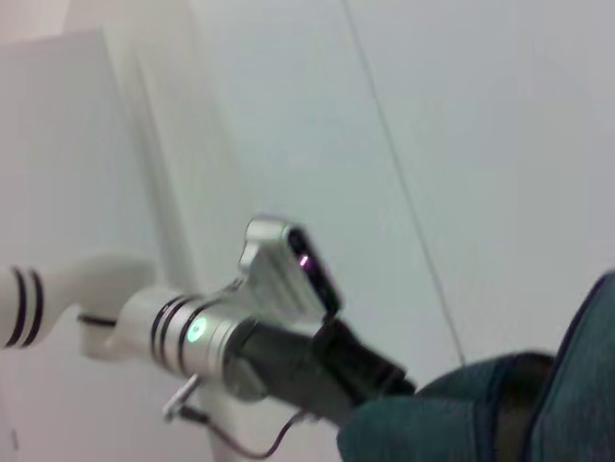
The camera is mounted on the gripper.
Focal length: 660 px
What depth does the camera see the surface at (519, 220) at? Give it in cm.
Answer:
61.3 cm
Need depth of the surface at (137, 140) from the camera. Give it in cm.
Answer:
140.3 cm
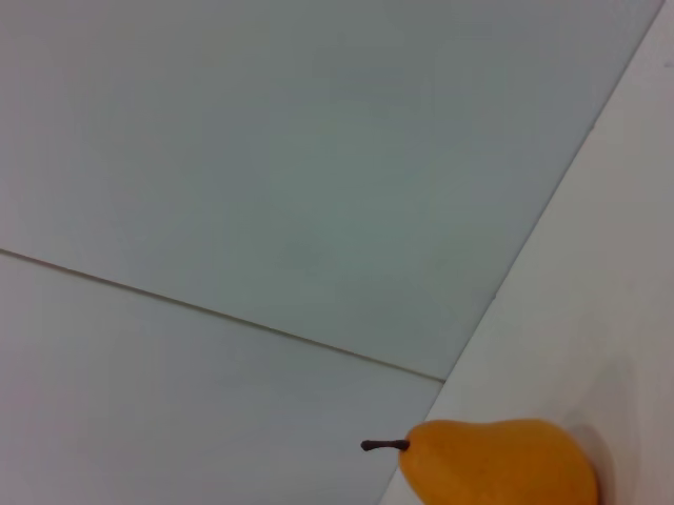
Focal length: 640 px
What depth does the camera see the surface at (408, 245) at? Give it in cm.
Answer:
42.0 cm
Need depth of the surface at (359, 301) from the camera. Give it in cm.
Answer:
44.4 cm
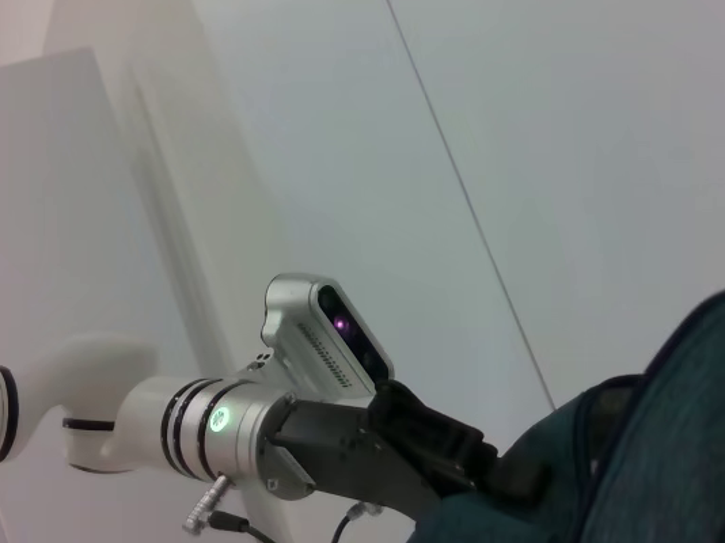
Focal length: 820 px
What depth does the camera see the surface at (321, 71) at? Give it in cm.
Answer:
88.5 cm
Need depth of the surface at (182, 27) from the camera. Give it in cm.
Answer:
114.7 cm
